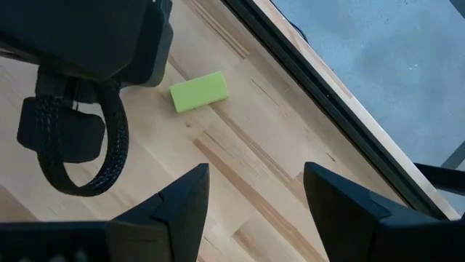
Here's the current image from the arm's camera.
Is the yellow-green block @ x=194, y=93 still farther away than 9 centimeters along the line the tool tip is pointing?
Yes.
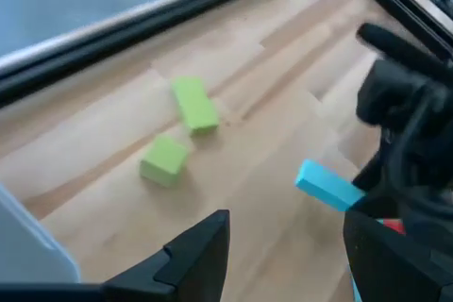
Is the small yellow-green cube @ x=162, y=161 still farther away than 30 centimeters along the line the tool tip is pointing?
No.
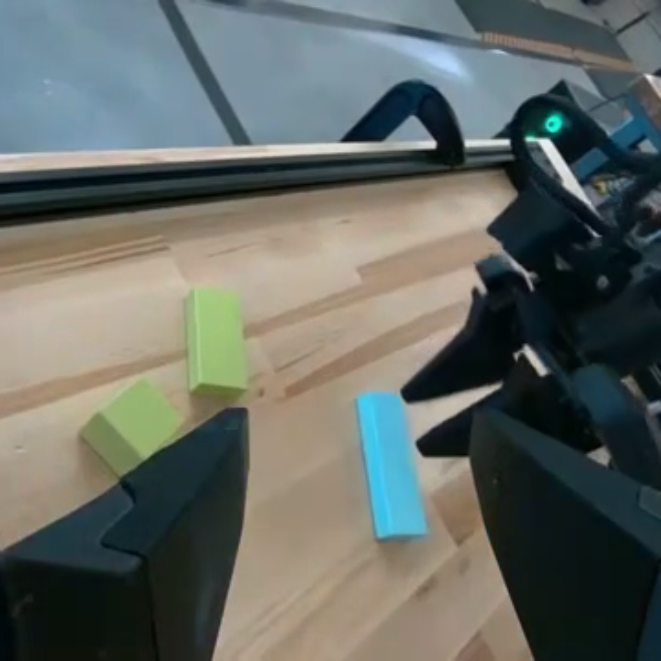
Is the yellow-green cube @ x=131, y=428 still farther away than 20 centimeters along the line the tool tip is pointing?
No.
